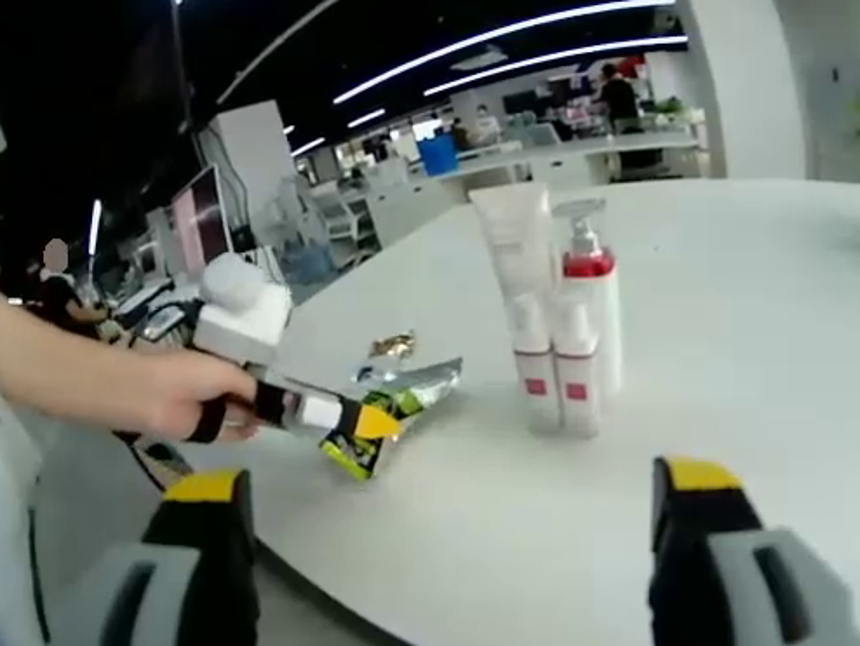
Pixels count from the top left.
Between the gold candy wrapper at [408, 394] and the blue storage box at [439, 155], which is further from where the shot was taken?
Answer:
Between the gold candy wrapper at [408, 394] and the blue storage box at [439, 155], the one that lies farther from the camera is the blue storage box.
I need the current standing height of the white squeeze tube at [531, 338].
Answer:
As it sits, the white squeeze tube at [531, 338] is 0.117 m tall.
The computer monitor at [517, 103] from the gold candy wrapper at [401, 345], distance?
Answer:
From the computer monitor at [517, 103] to the gold candy wrapper at [401, 345] it is 5.197 m.
